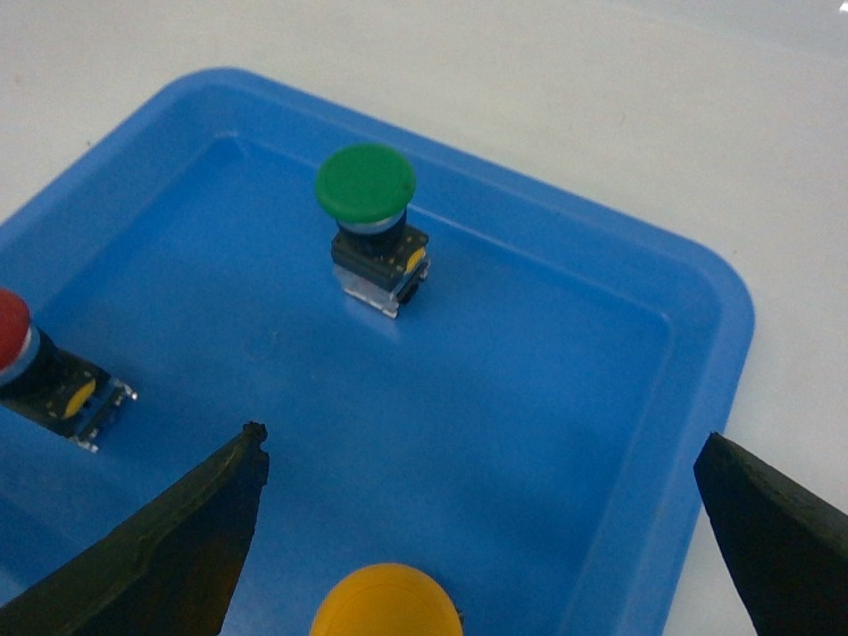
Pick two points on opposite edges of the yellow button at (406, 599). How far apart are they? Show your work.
True size ≈ 3.3 cm
Endpoints: (325, 599), (451, 599)
Size in the image = 451 - 325 = 126 px
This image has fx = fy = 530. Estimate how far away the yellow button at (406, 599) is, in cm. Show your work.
Distance from the camera = focal length * true size / size in the image = 530 * 3.3 / 126 = 13.9 cm
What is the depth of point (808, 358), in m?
0.245
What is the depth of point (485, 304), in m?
0.260
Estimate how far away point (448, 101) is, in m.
0.339
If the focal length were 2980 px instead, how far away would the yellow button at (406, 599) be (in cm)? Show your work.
Distance from the camera = focal length * true size / size in the image = 2980 * 3.3 / 126 = 78.0 cm
